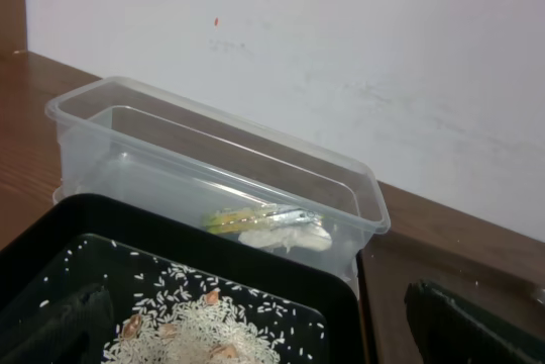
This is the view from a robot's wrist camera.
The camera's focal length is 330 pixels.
**Question:** How big is the sideways gap from the hand to the black tray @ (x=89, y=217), and which way?
**Answer:** 149 mm left

**Question:** Project the fingertip-to-black tray vector onto the approach axis: how long is it?
**Answer:** roughly 177 mm

